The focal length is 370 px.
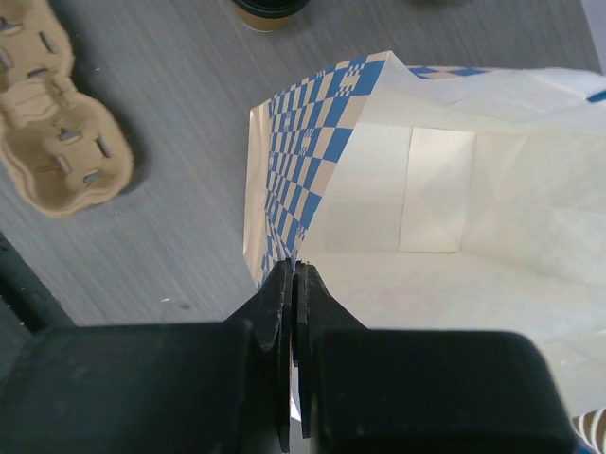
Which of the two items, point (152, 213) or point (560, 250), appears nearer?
point (560, 250)

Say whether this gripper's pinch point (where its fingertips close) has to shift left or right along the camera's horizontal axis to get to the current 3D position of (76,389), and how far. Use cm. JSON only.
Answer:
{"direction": "left", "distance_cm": 1.6}

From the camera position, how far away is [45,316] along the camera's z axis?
16.01 inches

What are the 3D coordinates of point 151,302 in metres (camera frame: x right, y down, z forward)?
(-0.174, 0.086, 0.420)

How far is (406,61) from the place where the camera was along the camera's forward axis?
1.376 feet

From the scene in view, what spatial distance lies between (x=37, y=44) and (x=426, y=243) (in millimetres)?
454

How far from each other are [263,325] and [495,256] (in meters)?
0.378

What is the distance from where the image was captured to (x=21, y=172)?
333mm

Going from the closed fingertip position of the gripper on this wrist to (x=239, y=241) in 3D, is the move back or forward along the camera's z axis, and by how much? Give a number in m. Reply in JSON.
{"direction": "forward", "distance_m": 0.274}

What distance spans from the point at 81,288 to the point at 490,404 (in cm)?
45.8

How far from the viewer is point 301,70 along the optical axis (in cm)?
40.2

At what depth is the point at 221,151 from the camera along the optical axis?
0.403 meters

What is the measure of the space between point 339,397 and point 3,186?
18.25 inches

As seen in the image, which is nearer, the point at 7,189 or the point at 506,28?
the point at 7,189

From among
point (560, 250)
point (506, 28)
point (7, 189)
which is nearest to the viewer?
point (560, 250)

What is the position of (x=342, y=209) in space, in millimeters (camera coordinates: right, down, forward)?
(42, -19, 409)

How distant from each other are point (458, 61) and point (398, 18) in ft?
0.291

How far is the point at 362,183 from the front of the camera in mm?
406

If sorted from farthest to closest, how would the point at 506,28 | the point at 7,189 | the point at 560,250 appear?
1. the point at 506,28
2. the point at 7,189
3. the point at 560,250

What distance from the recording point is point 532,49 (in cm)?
44.3

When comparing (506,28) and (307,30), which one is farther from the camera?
(506,28)

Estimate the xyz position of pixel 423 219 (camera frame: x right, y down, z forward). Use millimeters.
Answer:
(138, -8, 428)

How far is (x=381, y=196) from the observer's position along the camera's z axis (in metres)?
0.414

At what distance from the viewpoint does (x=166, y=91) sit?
382 mm

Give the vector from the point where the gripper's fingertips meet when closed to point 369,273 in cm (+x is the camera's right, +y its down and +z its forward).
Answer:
(6.9, 3.0, 22.7)

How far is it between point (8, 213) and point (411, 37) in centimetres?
47.3

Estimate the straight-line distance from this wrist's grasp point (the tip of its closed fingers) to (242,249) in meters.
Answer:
0.281
